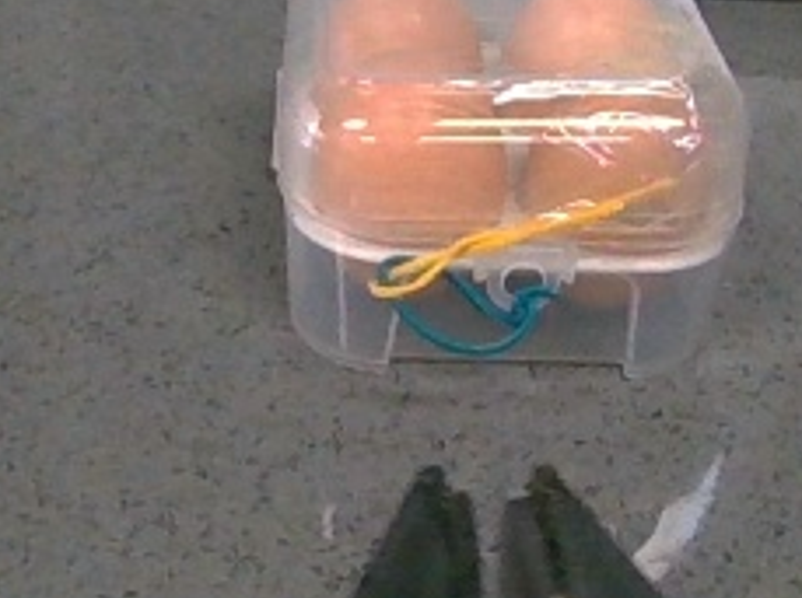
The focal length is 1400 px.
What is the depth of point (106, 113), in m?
0.405
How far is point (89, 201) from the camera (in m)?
0.364
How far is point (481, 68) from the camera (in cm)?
32.6
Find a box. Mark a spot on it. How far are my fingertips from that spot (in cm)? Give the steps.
Where the fingertips would meet: pixel (468, 518), depth: about 10.2 cm
Box: pixel (506, 159), depth: about 28.8 cm
Forward = object depth - fingertip depth = 28.8 - 10.2 = 18.6 cm
Right of the fingertips: about 2.4 cm
Down from the fingertips: about -3.5 cm
Straight-line distance = sqrt(forward^2 + right^2 + down^2) = sqrt(18.6^2 + 2.4^2 + (-3.5)^2) = 19.1 cm
